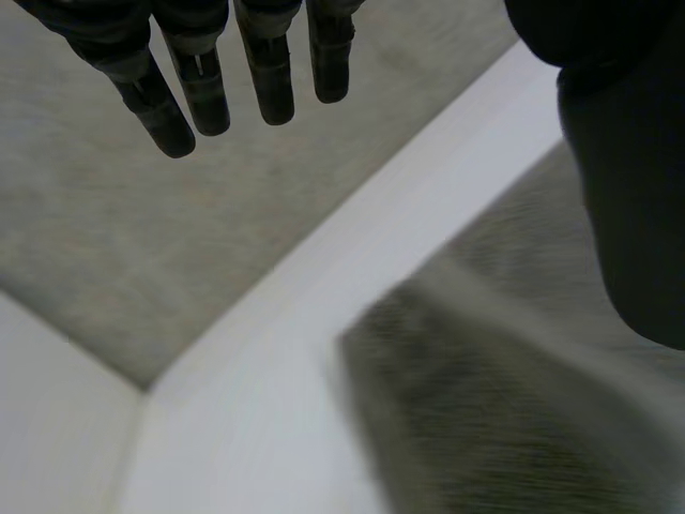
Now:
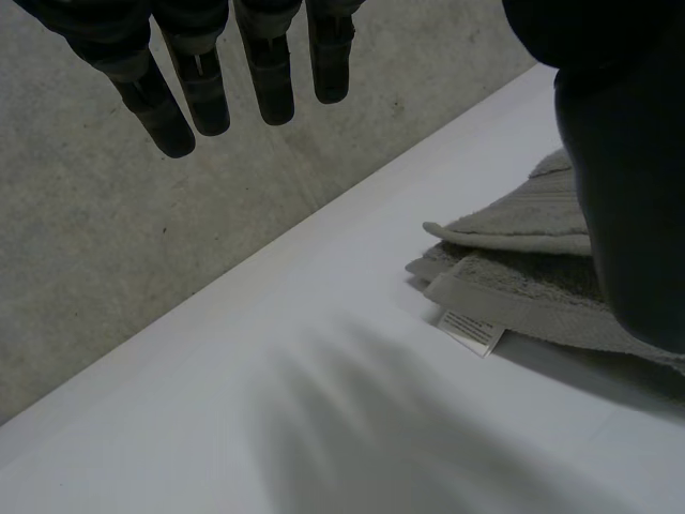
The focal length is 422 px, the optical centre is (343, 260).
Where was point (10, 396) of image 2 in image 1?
[174, 340]
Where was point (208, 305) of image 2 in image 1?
[335, 238]
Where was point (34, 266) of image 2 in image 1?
[172, 222]
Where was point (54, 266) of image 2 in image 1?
[187, 220]
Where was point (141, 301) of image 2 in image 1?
[267, 244]
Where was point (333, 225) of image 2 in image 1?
[452, 138]
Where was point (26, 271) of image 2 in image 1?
[166, 228]
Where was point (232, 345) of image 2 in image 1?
[382, 269]
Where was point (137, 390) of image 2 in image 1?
[294, 322]
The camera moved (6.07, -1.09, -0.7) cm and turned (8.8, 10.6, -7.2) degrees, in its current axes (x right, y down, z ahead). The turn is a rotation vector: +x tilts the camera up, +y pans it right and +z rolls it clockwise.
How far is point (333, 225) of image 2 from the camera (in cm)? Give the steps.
In image 1: (452, 138)
Lens distortion: small
Corrected for the turn = (452, 138) rotated by (-8.8, -10.6, 7.2) degrees = (379, 217)
Parallax in x = 379 − 333 = 46 px
Pixels from centre = 379 − 343 = 36 px
Depth = (focal length × move right − pixels from centre × move ahead) ÷ parallax = (422 × 6.07 − 36 × (-0.7)) ÷ 46 = (2561.54 − (-25.2)) ÷ 46 = 2586.74 ÷ 46 = 56.2 cm
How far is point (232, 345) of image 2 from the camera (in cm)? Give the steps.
In image 1: (382, 269)
Lens distortion: small
Corrected for the turn = (382, 269) rotated by (-8.8, -10.6, 7.2) degrees = (298, 335)
Parallax in x = 298 − 232 = 66 px
Pixels from centre = 298 − 343 = -45 px
Depth = (focal length × move right − pixels from centre × move ahead) ÷ parallax = (422 × 6.07 − (-45) × (-0.7)) ÷ 66 = (2561.54 − 31.5) ÷ 66 = 2530.04 ÷ 66 = 38.3 cm
